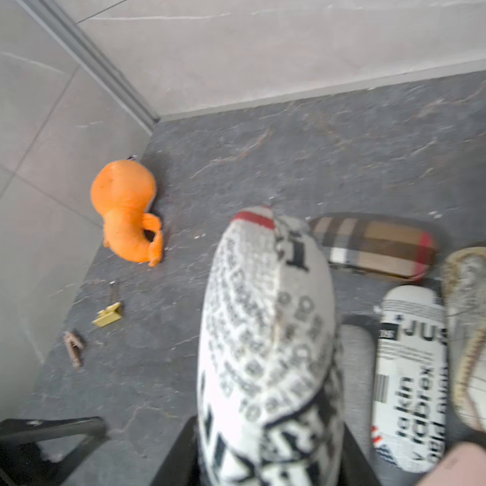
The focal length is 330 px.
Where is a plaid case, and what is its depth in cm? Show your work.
Location: (386, 248)
Endpoints: (365, 273), (377, 219)
Size in pixels = sqrt((377 - 365)^2 + (273 - 219)^2) = 55 px
Actual size ≈ 6.1 cm
Depth = focal length * actual size / size in pixels = 330 * 6.1 / 55 = 36.6 cm
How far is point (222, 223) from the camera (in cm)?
56.0
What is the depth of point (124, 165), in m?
0.625
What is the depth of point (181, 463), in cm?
7.4
